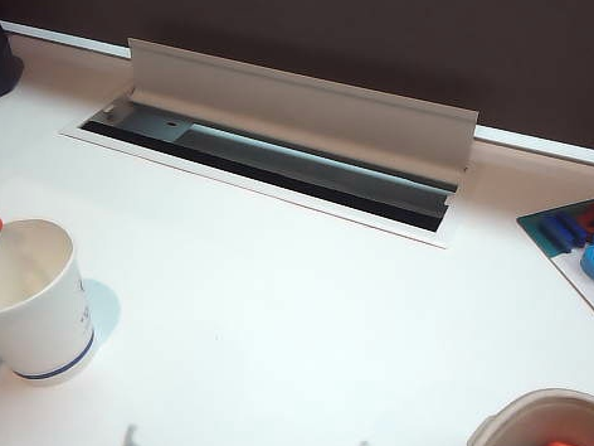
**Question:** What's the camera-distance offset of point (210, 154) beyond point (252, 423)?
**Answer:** ~21.0 centimetres

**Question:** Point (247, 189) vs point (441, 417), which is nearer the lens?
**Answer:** point (441, 417)

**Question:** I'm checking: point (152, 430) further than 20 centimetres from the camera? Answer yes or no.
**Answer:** yes

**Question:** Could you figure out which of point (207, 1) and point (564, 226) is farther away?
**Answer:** point (207, 1)

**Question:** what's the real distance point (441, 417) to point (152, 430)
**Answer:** ~17.0 centimetres

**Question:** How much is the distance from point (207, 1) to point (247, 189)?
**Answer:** ~20.7 centimetres

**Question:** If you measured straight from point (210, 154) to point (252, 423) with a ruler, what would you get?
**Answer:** ~28.4 centimetres

